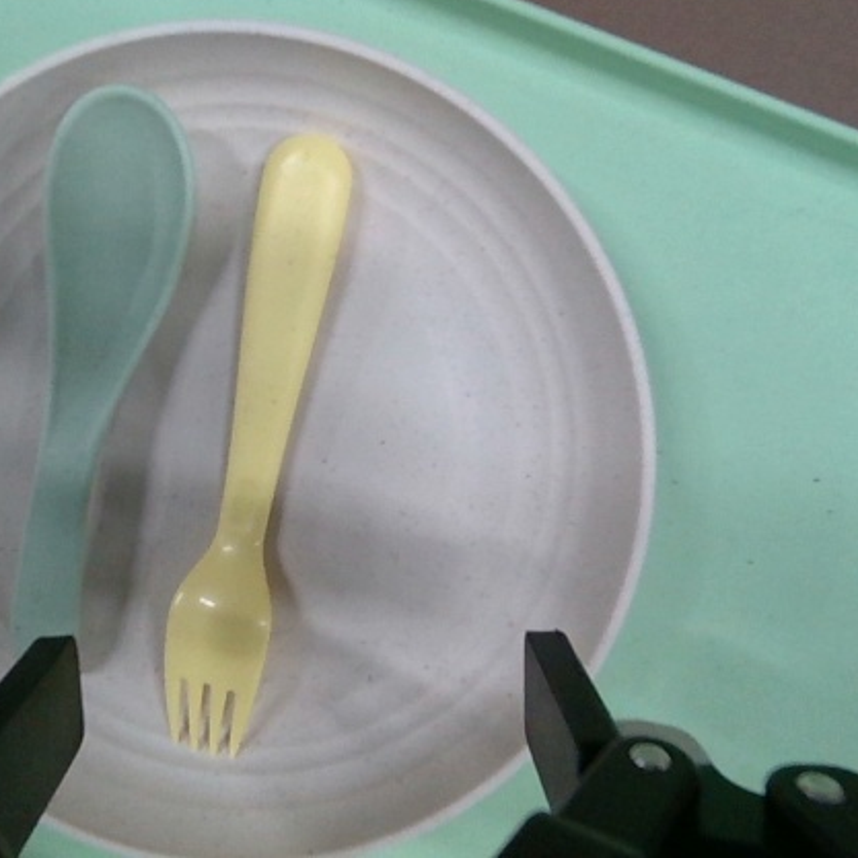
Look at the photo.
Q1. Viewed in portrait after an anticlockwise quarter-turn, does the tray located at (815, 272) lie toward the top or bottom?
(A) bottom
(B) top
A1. (B) top

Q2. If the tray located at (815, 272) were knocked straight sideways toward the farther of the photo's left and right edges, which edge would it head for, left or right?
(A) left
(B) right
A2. (A) left

